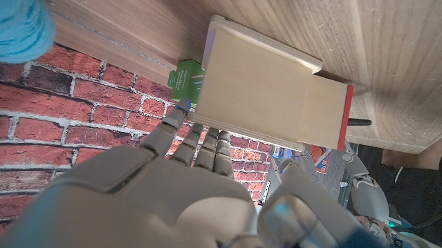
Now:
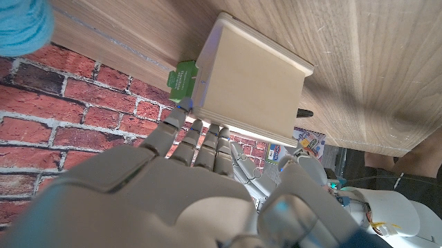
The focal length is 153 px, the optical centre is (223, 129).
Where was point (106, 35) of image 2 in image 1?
[106, 37]
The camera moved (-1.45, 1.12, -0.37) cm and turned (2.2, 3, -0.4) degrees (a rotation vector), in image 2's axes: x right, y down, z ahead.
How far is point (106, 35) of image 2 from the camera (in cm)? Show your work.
In image 1: (106, 37)
Lens distortion: small, but non-square pixels can throw off triangulation
Estimated depth: about 29.6 cm
